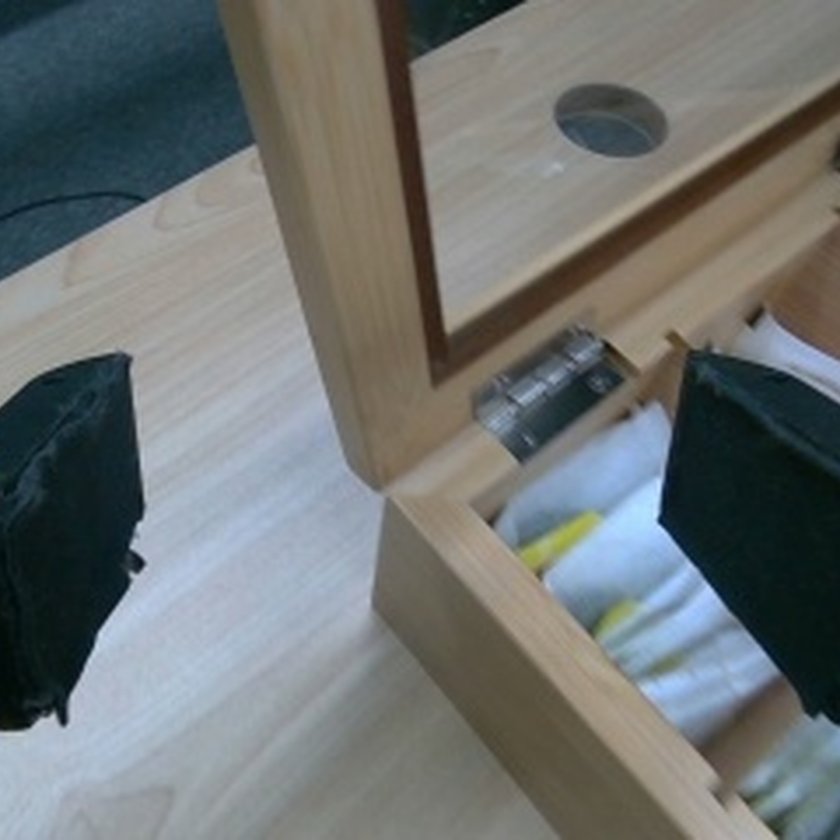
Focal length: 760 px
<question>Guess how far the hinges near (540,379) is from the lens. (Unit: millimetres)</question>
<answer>The hinges near (540,379) sits about 172 millimetres away.</answer>
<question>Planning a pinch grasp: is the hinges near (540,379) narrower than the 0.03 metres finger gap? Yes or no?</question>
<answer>yes</answer>
